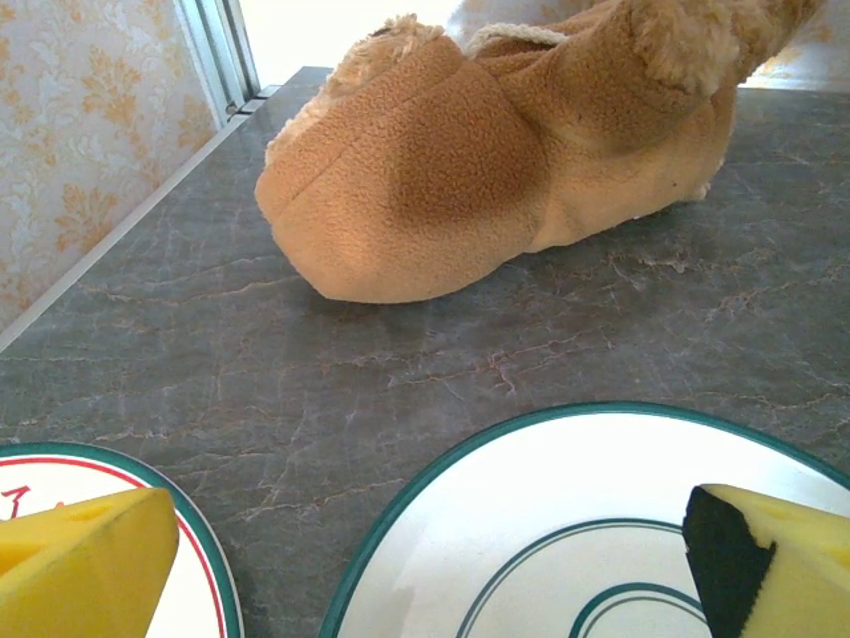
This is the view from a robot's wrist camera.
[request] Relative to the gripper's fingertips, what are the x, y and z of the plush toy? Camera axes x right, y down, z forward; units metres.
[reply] (0.006, -0.091, 0.091)
